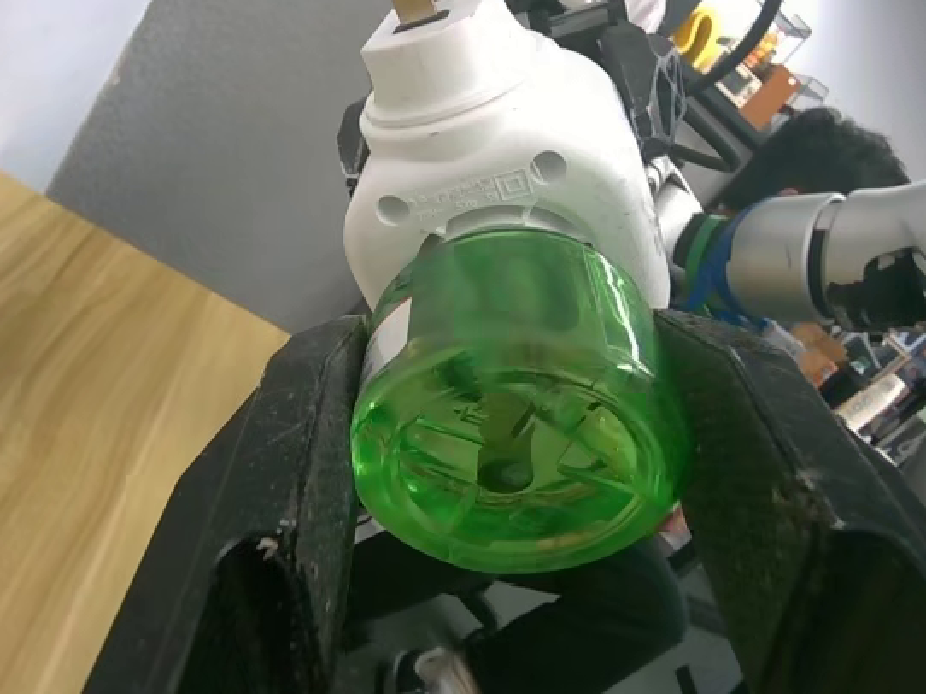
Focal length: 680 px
The green liquid bottle at (520, 438) — how wide is it in reality? (in mm)
Answer:
~39 millimetres.
